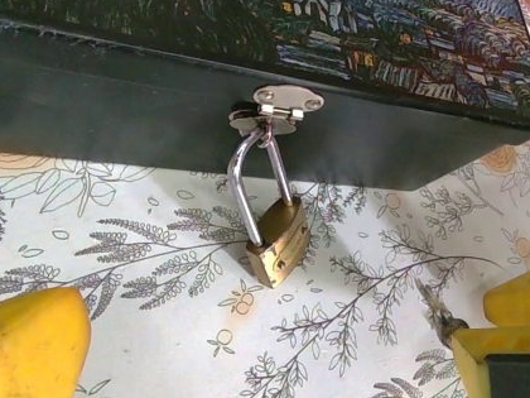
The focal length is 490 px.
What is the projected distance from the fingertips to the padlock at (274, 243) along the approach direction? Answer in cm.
7.8 cm more.
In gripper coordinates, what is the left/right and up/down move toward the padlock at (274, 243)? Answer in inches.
You'd move 0.8 in to the left and 1.9 in down.
